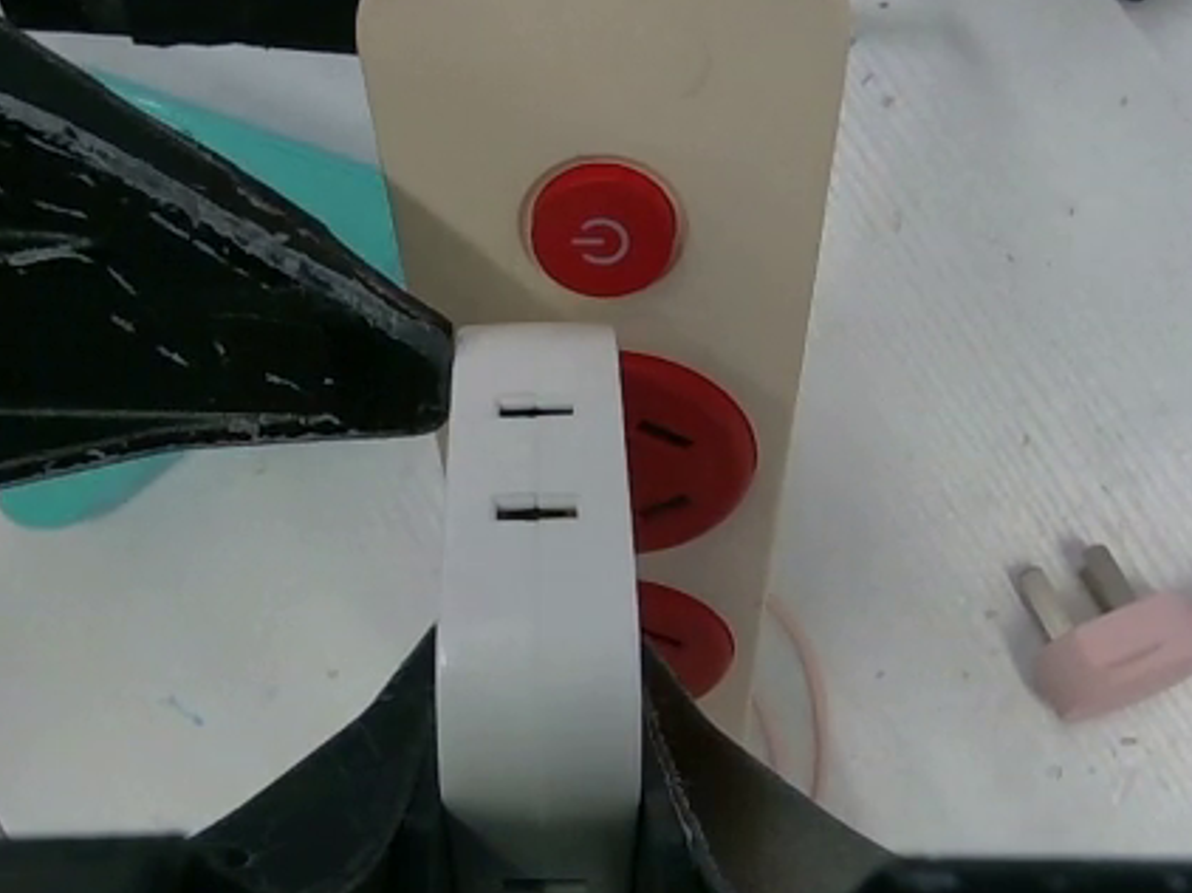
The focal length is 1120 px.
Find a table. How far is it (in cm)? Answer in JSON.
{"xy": [1043, 250], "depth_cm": 27.0}
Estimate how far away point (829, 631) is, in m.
0.288
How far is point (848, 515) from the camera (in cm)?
28.5
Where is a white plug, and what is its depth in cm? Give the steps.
Position in the image: (535, 532)
Opposite edges: (436, 654), (639, 654)
Span in pixels = 639 − 436 = 203 px
Real span ≈ 1.7 cm
Depth = focal length × real span ÷ span in pixels = 1120 × 1.7 ÷ 203 = 9.4 cm
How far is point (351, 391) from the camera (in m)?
0.110
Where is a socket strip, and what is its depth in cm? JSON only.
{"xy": [605, 52], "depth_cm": 9.9}
